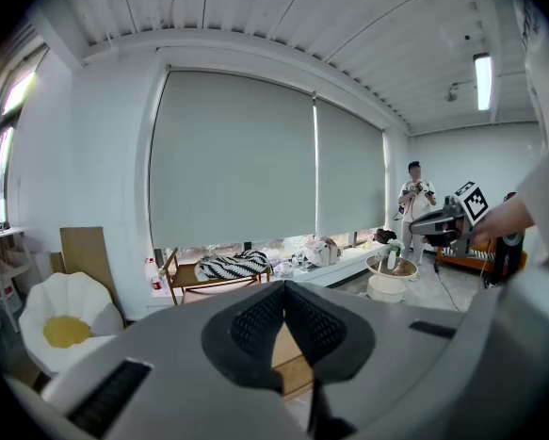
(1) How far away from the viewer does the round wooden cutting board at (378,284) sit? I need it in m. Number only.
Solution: Not in frame
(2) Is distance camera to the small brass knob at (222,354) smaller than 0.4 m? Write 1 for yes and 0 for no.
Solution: Small brass knob not visible
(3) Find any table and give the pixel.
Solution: (287,345)
